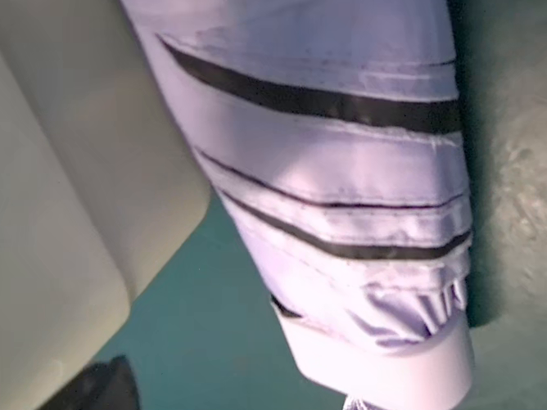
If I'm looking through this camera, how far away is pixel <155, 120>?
17.1 cm.
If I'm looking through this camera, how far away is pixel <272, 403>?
23.9 cm.
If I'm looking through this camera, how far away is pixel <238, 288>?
20.9 cm.
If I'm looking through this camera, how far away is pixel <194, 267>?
22.1 cm.
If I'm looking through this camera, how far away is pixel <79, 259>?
15.3 cm.
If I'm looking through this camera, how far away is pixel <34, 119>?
14.3 cm.
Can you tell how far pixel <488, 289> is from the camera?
13.7 cm.
